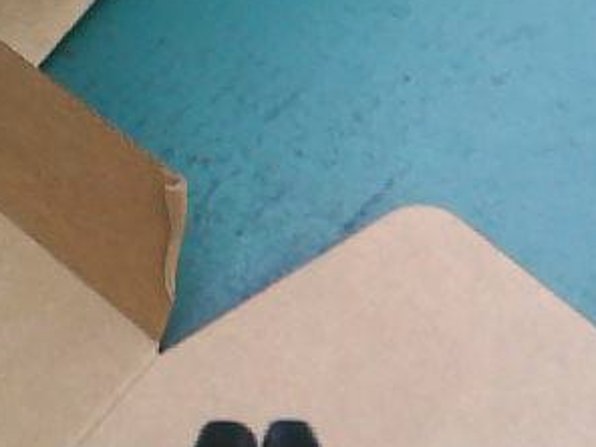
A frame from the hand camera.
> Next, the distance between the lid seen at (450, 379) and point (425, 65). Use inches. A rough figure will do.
4 in or so.
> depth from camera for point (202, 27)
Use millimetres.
Looks like 352 mm.
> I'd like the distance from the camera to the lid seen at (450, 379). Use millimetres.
About 336 mm from the camera.
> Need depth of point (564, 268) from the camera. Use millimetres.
Around 345 mm.
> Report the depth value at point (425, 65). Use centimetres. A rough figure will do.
Roughly 35 cm.
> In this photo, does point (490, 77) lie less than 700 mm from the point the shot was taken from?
yep
